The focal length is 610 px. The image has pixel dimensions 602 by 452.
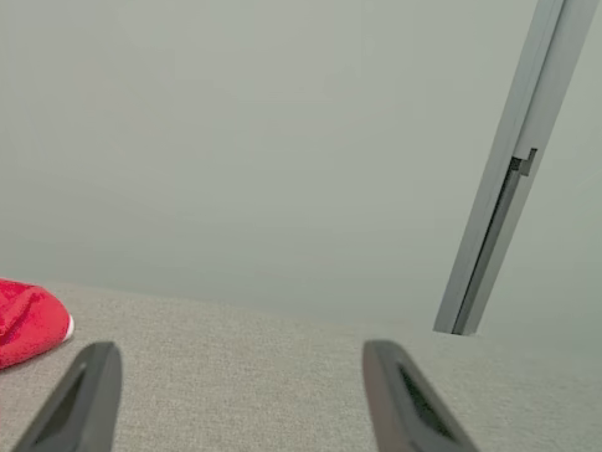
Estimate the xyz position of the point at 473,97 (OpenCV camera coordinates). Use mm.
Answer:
(208, -154, 784)

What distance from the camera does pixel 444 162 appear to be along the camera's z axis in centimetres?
80.4

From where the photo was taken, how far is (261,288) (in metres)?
0.829

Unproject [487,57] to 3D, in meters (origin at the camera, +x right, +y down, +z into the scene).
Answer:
(0.219, -0.197, 0.773)

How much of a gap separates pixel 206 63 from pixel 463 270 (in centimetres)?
43.2

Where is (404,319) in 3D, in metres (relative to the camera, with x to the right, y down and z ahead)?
(0.144, 0.132, 0.861)

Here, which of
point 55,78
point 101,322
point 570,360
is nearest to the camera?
point 101,322

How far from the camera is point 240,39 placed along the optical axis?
0.739m

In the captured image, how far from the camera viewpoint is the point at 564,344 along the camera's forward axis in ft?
2.947

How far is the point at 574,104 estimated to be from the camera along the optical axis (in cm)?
80.7

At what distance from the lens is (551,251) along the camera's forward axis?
861 millimetres

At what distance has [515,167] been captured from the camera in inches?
32.85

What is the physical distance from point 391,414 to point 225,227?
72.5 cm

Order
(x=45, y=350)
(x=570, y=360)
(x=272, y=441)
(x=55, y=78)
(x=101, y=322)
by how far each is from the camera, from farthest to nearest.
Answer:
(x=55, y=78)
(x=570, y=360)
(x=101, y=322)
(x=45, y=350)
(x=272, y=441)

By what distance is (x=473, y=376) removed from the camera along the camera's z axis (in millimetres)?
450

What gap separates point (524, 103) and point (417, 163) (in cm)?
14.7

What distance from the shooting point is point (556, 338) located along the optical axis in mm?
894

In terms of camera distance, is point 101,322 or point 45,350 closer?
point 45,350

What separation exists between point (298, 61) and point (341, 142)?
109 millimetres

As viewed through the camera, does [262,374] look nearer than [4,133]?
Yes

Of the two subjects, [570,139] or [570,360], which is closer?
[570,360]

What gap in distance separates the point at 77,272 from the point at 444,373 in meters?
0.535

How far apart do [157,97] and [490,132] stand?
0.413m
